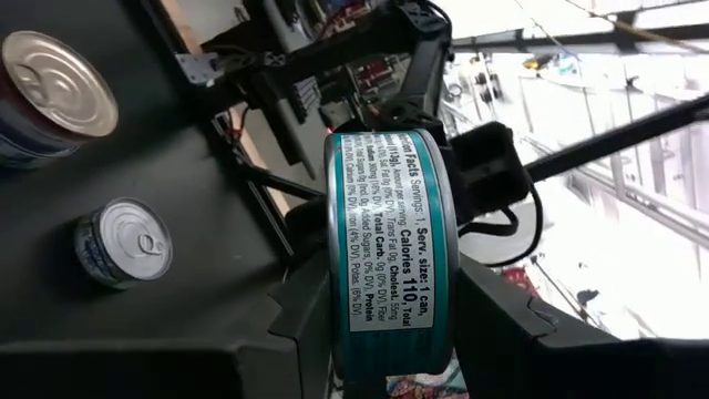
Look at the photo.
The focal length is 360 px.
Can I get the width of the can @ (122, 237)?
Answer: 0.085 m wide.
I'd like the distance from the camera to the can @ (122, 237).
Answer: Estimated at 0.331 m.
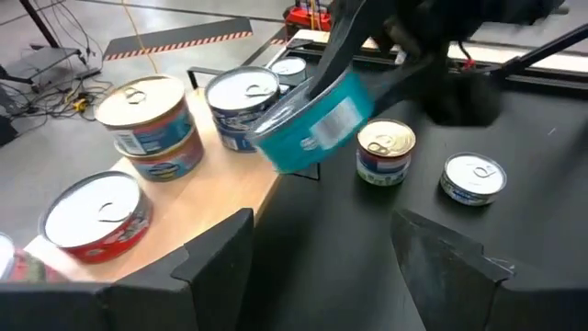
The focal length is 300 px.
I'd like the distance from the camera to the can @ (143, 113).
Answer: Estimated at 0.277 m.
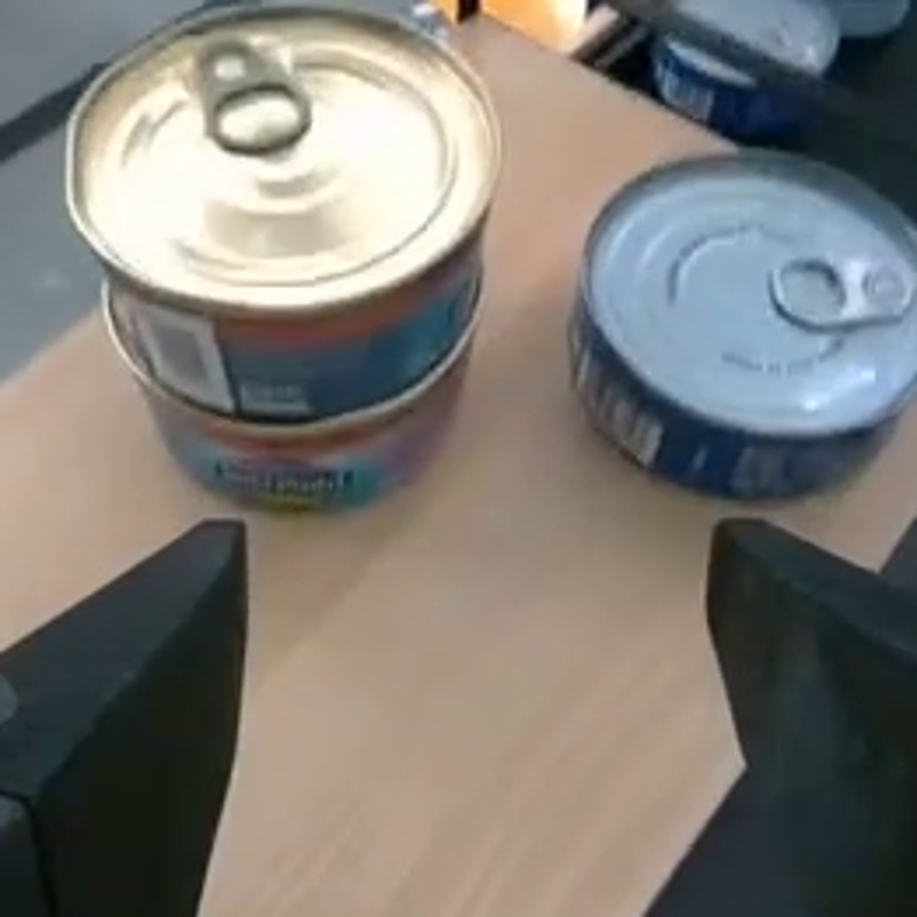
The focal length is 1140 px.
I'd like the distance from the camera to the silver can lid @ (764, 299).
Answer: Estimated at 0.267 m.
